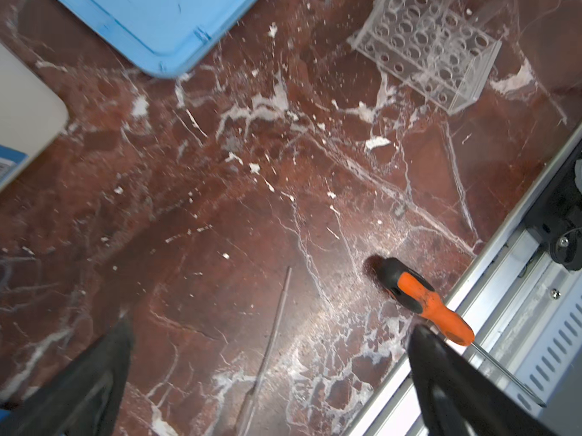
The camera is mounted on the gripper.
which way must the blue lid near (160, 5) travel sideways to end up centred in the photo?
right
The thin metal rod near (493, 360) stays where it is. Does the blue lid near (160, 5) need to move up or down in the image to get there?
down
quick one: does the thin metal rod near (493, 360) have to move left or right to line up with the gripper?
left
